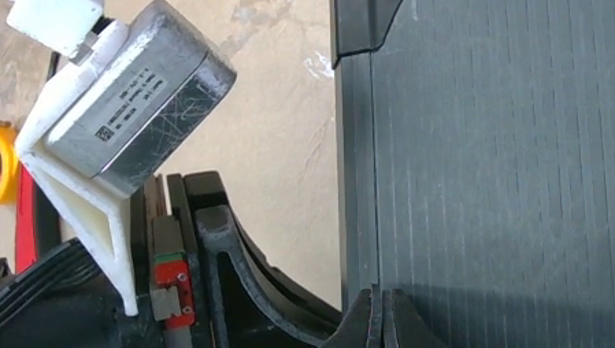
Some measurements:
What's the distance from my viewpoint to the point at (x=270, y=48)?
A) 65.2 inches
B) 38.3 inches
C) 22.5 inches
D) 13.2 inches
D)
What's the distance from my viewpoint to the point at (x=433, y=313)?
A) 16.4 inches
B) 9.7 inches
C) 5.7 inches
C)
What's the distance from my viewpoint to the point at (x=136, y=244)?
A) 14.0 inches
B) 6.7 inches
B)
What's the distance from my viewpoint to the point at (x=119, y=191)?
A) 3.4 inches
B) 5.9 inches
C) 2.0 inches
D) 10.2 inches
B)
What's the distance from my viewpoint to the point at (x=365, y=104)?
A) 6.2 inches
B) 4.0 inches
A)
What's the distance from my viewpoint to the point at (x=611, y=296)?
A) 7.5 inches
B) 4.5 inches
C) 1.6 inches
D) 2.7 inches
B)
